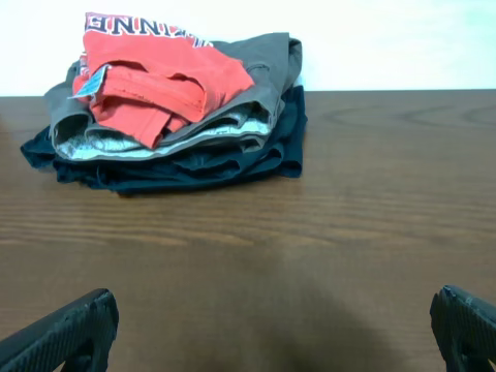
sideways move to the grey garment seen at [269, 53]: left 0.8 centimetres
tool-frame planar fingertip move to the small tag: left 16.0 centimetres / up 2.1 centimetres
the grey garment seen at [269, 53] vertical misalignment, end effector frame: up 3.8 centimetres
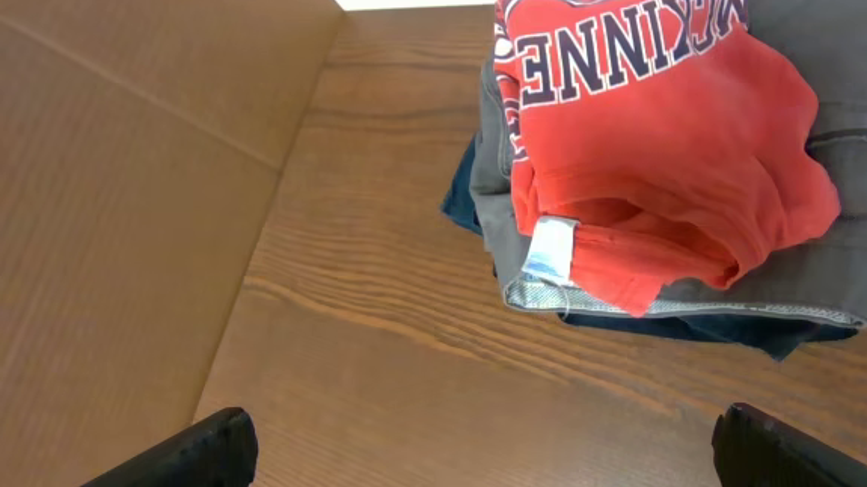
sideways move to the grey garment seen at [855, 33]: right 20.5 centimetres
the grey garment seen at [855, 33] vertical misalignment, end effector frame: up 6.6 centimetres
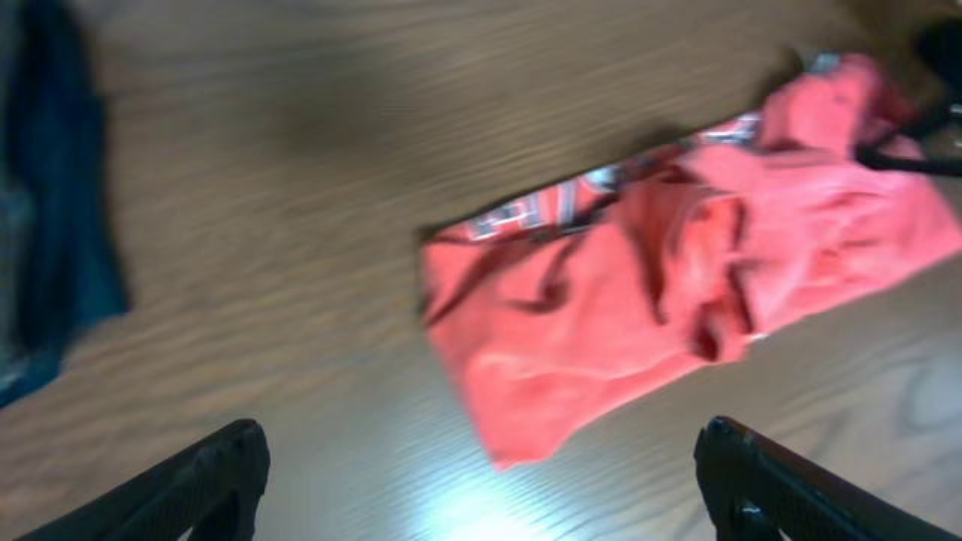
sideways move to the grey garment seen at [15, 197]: left 22.4 centimetres
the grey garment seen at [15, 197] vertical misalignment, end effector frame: up 0.2 centimetres
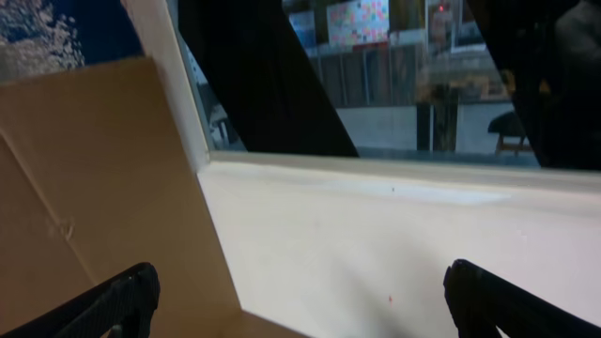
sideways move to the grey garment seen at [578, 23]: right 24.7 centimetres
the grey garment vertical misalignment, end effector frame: up 7.0 centimetres
